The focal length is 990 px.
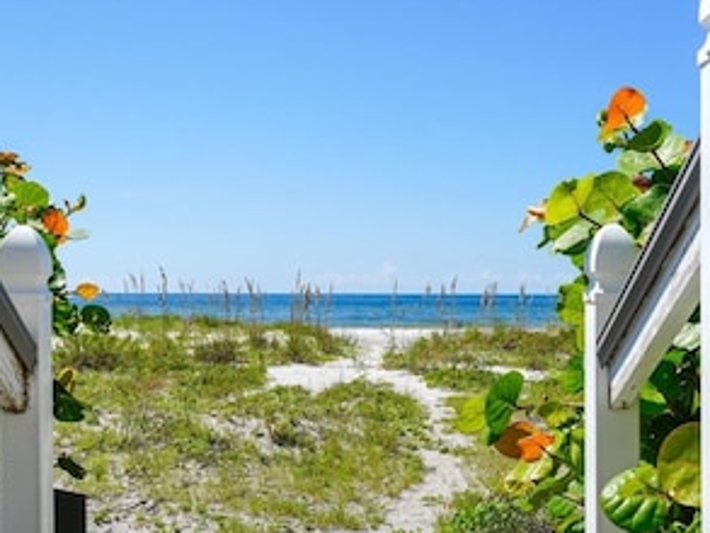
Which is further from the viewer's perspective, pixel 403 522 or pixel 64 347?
pixel 64 347

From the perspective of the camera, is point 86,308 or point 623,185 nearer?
point 623,185

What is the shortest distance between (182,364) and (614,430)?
689cm

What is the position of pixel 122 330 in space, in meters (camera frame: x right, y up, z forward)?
(-2.48, -0.69, 10.45)

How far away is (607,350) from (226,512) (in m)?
2.96

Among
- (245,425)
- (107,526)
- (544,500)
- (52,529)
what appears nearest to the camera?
(52,529)

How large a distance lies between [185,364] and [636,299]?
7.08 m

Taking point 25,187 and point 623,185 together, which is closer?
point 623,185

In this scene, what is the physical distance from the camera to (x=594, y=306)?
1.33m

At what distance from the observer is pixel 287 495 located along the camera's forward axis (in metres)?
4.30

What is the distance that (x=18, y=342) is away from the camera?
1172mm

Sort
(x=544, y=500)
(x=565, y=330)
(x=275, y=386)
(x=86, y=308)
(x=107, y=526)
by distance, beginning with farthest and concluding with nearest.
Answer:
(x=565, y=330) → (x=275, y=386) → (x=107, y=526) → (x=86, y=308) → (x=544, y=500)

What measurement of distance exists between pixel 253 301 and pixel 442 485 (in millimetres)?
6495

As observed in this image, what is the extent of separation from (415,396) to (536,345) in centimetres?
372

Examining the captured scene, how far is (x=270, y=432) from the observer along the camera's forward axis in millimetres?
5369

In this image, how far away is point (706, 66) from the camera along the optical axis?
0.87 meters

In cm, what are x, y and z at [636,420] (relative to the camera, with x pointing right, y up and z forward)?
(37, -20, 129)

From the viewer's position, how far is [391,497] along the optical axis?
14.4ft

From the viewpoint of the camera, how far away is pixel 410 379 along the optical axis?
8.44 meters

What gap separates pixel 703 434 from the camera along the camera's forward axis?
846 millimetres

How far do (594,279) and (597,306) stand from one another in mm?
36

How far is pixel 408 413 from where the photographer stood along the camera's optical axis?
6.31 meters

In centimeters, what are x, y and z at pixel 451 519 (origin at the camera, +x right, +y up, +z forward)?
(38, -98, 380)
